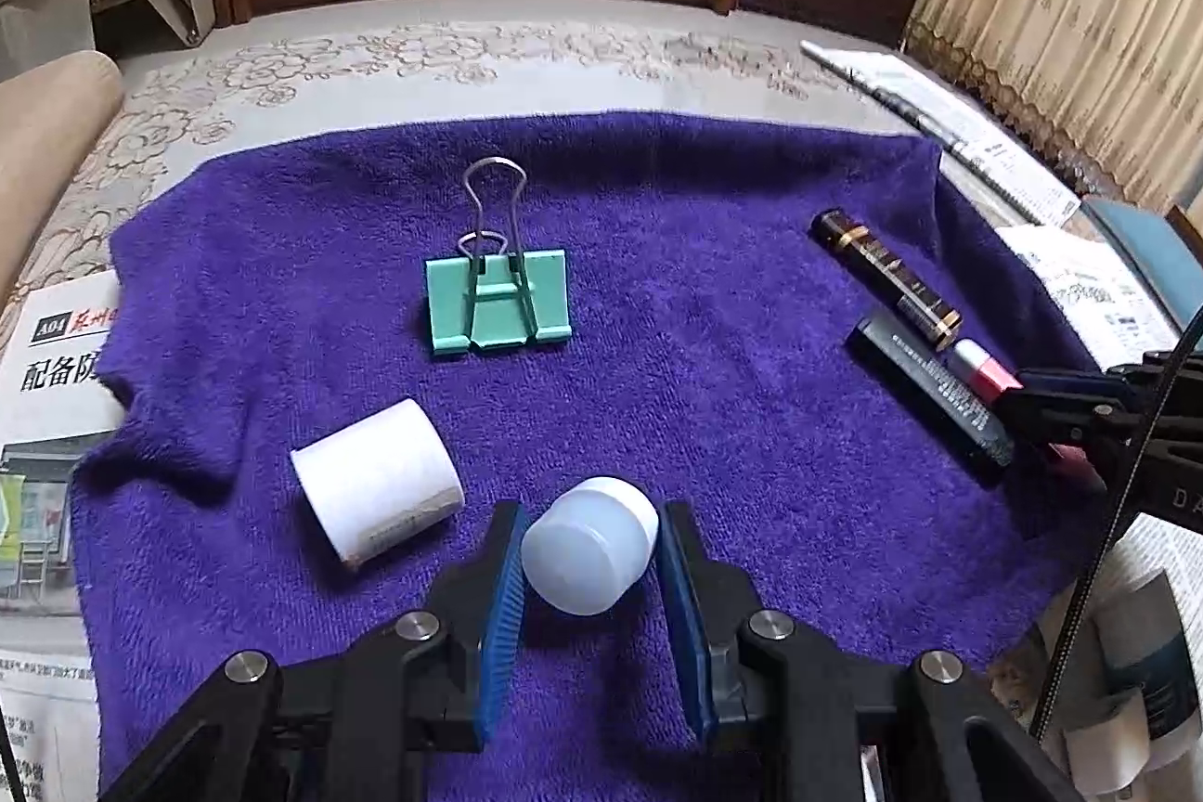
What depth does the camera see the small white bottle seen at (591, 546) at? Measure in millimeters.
103mm, roughly.
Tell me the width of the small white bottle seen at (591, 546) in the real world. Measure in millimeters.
The small white bottle seen at (591, 546): about 29mm.
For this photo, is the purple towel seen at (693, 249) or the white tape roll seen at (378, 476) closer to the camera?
The white tape roll, I think.
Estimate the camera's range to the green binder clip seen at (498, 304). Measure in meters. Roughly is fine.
The depth is 0.16m.
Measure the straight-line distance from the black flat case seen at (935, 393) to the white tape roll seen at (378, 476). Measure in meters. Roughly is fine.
Looks like 0.18m.
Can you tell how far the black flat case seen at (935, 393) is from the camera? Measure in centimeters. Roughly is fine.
It's 17cm away.
